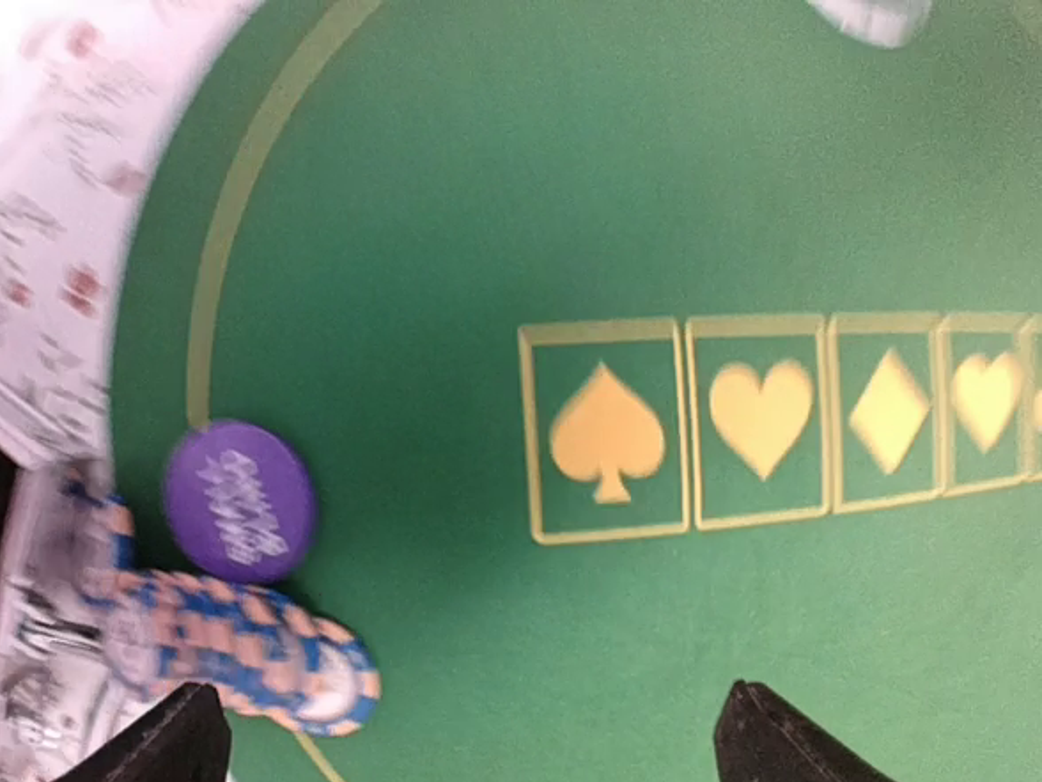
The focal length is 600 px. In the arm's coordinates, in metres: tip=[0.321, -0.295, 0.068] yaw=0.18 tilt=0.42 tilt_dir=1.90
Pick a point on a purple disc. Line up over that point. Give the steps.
Purple disc: at (240, 504)
Going straight down, the gripper lands at: (489, 600)
Gap right in the picture ≈ -0.069 m
Gap up in the picture ≈ 0.026 m
Picture right, in the arm's axes = (cos(yaw), sin(yaw)) = (cos(0.18), sin(0.18)) = (0.984, 0.179)
Picture up, in the arm's axes = (-sin(yaw), cos(yaw)) = (-0.179, 0.984)
Move = gap right × picture right + gap up × picture up = -0.069 × (0.984, 0.179) + 0.026 × (-0.179, 0.984) = (-0.073, 0.013) m
Goal = tip + move = (0.321, -0.295) + (-0.073, 0.013) = (0.248, -0.282) m
Distance to move = √((-0.073)² + 0.013²) = 0.074 m
Lined up before moving (within 0.02 m)? 0.074 ≥ 0.02, so no
